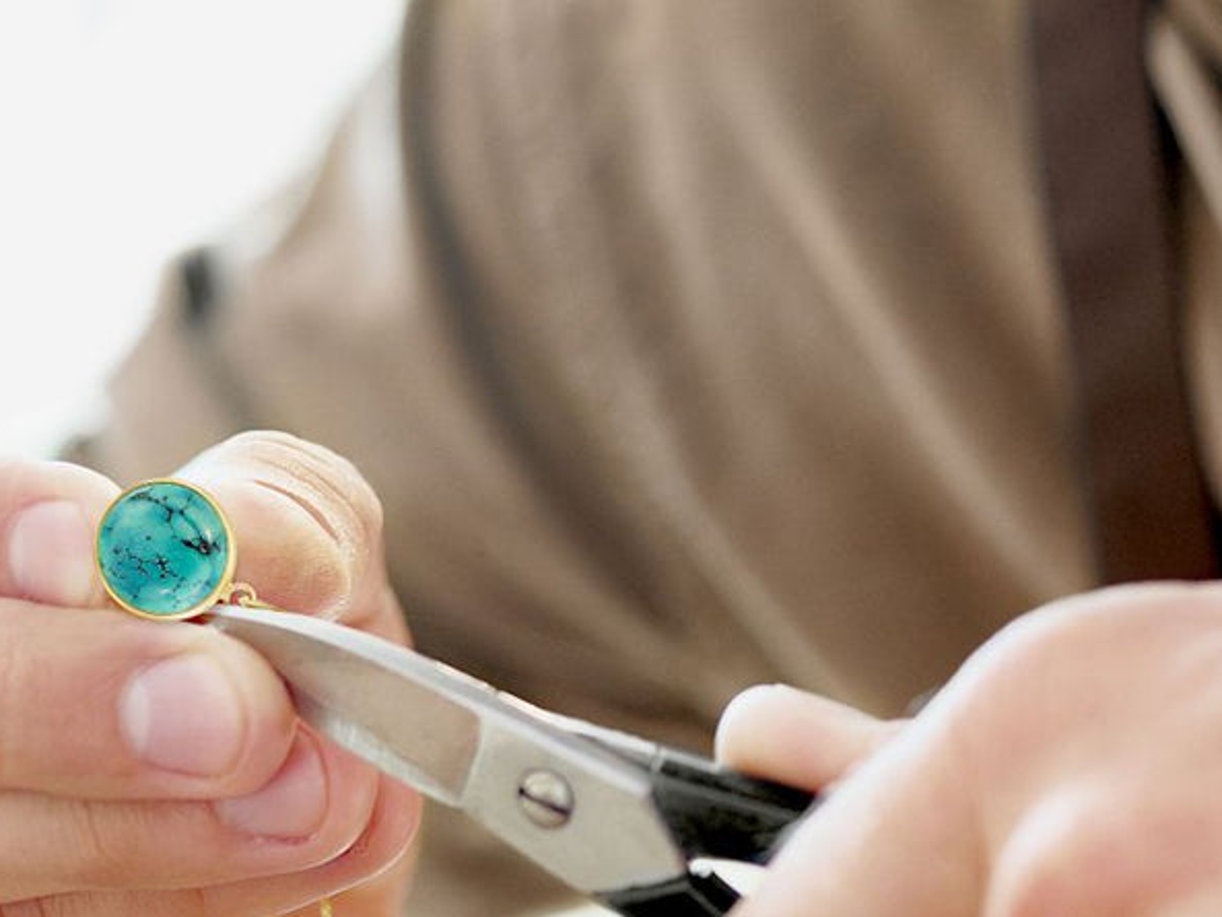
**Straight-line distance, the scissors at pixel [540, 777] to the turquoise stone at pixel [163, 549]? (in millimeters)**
Straight line: 60 mm.

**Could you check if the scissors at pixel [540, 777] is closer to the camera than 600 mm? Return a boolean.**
True

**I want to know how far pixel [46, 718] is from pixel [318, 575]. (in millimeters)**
Roughly 48 mm.

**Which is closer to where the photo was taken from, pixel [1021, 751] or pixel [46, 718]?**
Pixel [1021, 751] is closest.

